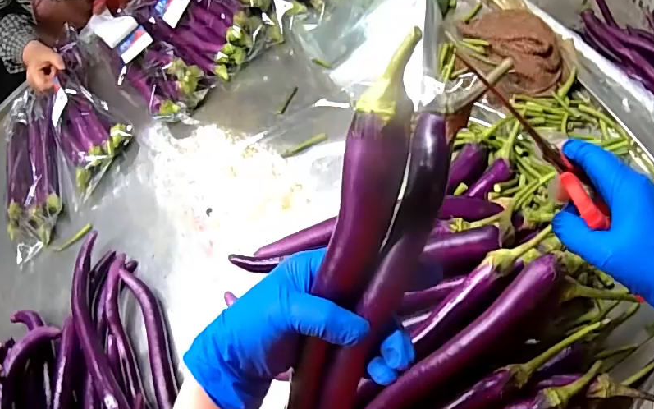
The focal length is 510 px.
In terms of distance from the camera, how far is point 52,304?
716 millimetres

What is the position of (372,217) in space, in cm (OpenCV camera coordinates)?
(2.5, 0.7, 27.1)

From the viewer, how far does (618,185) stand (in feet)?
0.91

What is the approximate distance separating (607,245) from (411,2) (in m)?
0.60

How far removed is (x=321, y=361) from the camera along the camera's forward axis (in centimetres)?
31.1

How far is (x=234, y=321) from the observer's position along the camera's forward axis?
0.30 meters

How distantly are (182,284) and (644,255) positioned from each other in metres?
0.55

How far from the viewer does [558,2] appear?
997mm

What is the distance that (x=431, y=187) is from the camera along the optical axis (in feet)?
0.94

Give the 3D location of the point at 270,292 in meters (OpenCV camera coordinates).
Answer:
(-0.035, 0.052, 0.300)

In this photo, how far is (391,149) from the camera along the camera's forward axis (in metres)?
0.25

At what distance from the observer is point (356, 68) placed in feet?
2.41

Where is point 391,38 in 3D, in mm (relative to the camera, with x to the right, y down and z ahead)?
(91, -256, 738)

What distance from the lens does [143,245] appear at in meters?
0.71
